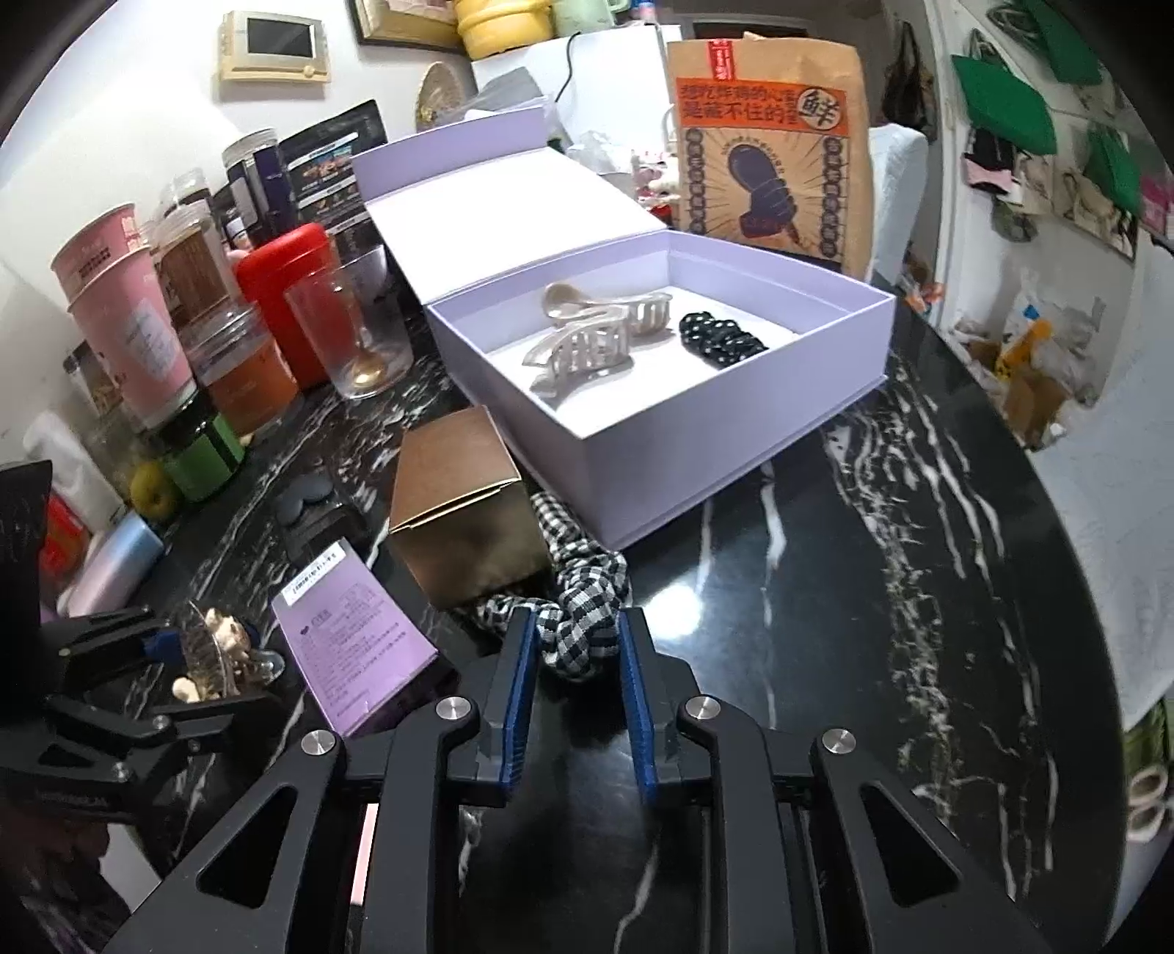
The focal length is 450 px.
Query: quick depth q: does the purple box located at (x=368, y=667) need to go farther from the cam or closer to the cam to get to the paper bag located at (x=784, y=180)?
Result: Farther
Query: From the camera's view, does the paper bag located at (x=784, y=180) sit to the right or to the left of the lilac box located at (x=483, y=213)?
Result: Right
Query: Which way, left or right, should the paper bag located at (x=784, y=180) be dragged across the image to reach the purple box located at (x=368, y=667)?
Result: Left
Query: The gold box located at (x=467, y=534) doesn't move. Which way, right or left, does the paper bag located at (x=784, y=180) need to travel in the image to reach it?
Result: Left
